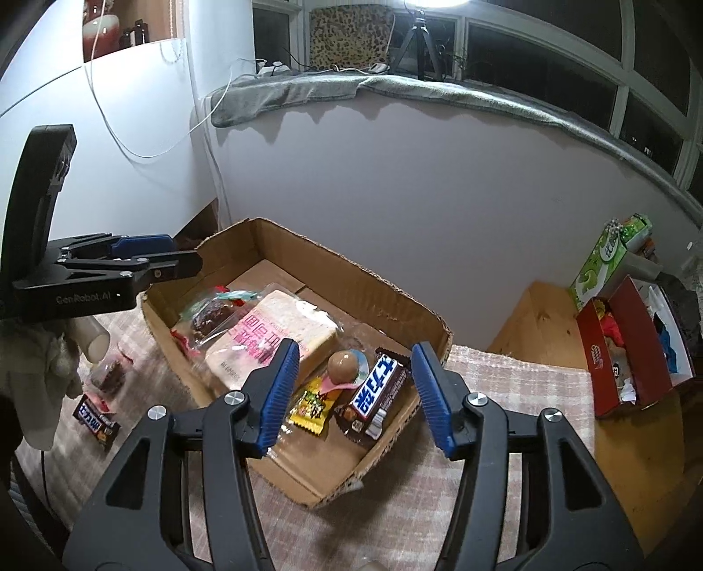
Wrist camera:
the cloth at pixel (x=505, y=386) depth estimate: 21.5 centimetres
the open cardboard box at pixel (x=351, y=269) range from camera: 24.7 centimetres
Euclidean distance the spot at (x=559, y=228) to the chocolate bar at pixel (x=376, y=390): 62.5 centimetres
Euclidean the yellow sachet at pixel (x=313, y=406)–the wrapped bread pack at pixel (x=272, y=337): 6.6 centimetres
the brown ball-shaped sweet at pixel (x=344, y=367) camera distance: 20.9 centimetres
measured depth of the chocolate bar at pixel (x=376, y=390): 19.6 centimetres
